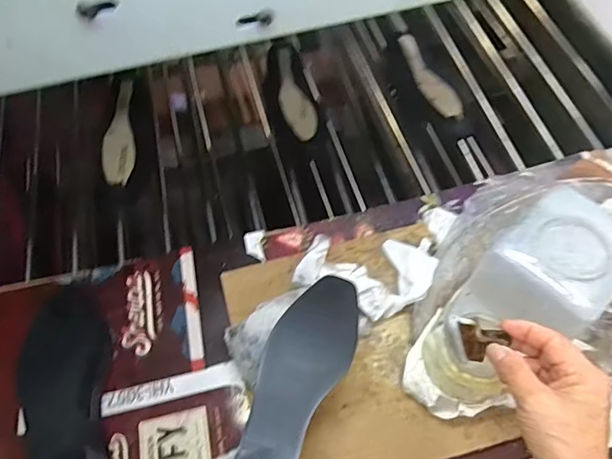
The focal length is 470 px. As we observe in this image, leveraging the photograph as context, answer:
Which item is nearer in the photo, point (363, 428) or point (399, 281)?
point (363, 428)

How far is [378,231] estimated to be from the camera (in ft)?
1.962

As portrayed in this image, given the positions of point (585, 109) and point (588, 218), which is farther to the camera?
point (585, 109)

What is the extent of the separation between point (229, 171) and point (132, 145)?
1.762ft

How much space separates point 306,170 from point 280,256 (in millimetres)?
395

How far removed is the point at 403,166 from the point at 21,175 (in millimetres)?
751

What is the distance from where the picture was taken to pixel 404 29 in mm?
787

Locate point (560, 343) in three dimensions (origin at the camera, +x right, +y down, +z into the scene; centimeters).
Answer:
(19.5, 8.8, 36.8)

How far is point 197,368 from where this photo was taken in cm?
51.2

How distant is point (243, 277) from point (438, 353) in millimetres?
239

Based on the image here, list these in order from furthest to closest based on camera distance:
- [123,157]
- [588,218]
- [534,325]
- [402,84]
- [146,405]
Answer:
[402,84]
[123,157]
[146,405]
[588,218]
[534,325]

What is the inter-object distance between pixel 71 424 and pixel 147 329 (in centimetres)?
13.8

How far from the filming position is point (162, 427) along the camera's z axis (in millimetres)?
485

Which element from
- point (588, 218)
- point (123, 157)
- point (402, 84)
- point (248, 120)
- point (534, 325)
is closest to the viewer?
point (534, 325)

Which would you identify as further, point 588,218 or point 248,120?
point 248,120

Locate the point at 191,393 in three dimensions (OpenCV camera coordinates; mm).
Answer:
(-125, 179, 501)

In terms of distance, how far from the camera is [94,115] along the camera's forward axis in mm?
888

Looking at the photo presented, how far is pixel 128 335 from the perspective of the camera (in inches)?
21.45

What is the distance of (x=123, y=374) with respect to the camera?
0.521 metres

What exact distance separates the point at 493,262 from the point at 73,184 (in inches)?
31.23

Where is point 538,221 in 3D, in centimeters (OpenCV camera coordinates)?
(21.0, -0.6, 43.6)

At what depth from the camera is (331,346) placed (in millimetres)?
447

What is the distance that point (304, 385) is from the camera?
420mm
